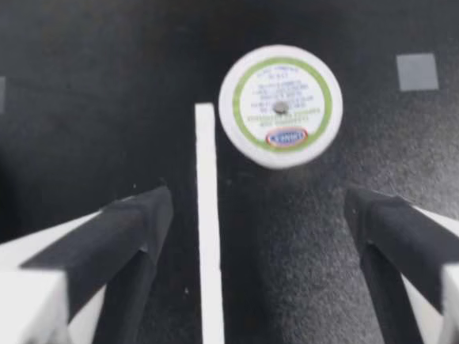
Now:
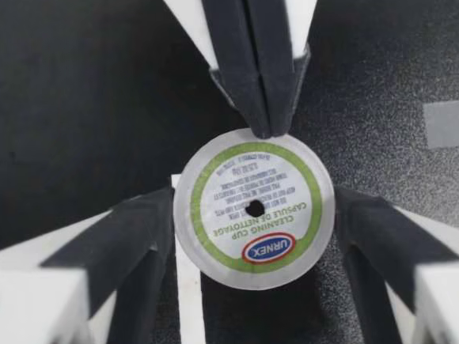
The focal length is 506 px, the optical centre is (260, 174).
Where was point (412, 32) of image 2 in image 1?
[388, 0]
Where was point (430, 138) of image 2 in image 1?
[402, 83]
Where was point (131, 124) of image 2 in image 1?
[163, 66]
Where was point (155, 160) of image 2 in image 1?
[181, 94]
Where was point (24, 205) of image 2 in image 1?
[73, 127]
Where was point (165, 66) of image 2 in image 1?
[192, 22]
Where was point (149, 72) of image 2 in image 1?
[179, 26]
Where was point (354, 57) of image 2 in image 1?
[342, 19]
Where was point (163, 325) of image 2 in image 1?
[184, 225]
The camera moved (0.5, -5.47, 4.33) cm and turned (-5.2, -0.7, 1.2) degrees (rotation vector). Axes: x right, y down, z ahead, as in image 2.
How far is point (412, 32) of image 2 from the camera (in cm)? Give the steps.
Same point in image 1: (388, 0)
Lens distortion: small
Corrected for the turn = (388, 0) rotated by (5.2, 0.7, -1.2) degrees = (395, -57)
Parallax in y = -57 - 32 = -89 px
Pixels from centre = -57 - 174 = -231 px
Depth = (focal length * move down - pixels from centre * move ahead) / parallax = (506 * (-5.47) - (-231) * 4.33) / (-89) = (-2767.82 - (-1000.23)) / (-89) = -1767.59 / (-89) = 19.9 cm
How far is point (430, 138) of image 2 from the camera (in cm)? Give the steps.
Same point in image 1: (402, 83)
Lens distortion: small
Corrected for the turn = (402, 83) rotated by (5.2, 0.7, -1.2) degrees = (409, 31)
Parallax in y = 31 - 138 = -107 px
Pixels from centre = 31 - 174 = -143 px
Depth = (focal length * move down - pixels from centre * move ahead) / parallax = (506 * (-5.47) - (-143) * 4.33) / (-107) = (-2767.82 - (-619.19)) / (-107) = -2148.63 / (-107) = 20.1 cm
